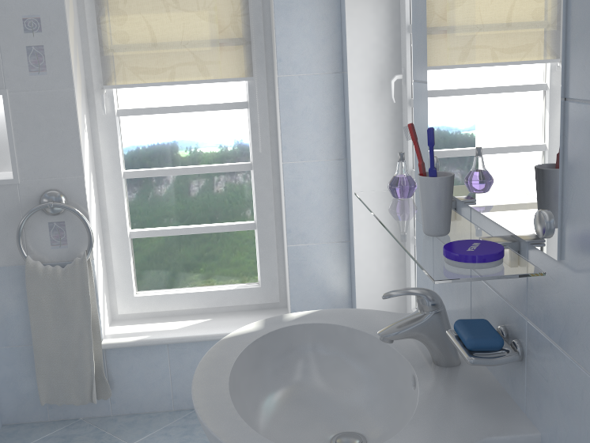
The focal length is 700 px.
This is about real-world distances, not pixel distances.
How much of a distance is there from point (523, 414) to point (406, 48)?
163 cm

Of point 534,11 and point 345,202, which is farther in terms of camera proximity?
point 345,202

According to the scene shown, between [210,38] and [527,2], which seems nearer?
[527,2]

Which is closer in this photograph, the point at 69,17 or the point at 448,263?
the point at 448,263

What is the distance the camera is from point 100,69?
276cm

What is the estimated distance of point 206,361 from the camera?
1.34 meters

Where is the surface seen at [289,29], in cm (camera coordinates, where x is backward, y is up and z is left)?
(-260, 72, 2)

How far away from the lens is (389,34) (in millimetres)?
2542

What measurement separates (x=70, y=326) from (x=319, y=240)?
3.37ft

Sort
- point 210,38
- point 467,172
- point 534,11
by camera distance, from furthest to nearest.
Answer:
point 210,38
point 467,172
point 534,11

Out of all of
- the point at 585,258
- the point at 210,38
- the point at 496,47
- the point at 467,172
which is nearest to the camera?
the point at 585,258

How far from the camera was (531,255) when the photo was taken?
40.4 inches

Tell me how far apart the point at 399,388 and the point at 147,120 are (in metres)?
1.84

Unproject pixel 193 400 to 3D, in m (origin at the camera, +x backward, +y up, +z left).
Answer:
(-1.19, -0.30, 0.17)

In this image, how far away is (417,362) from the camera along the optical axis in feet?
4.28

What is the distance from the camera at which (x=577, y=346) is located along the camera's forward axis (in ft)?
2.97

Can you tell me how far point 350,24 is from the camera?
2522 mm

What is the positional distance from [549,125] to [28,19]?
215cm

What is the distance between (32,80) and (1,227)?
1.90 feet

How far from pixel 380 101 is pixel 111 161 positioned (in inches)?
43.8

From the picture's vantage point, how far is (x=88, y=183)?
2.72m

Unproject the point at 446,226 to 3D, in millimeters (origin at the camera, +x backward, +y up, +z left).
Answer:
(-1124, -8, -241)

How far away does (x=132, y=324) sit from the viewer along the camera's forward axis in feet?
9.71
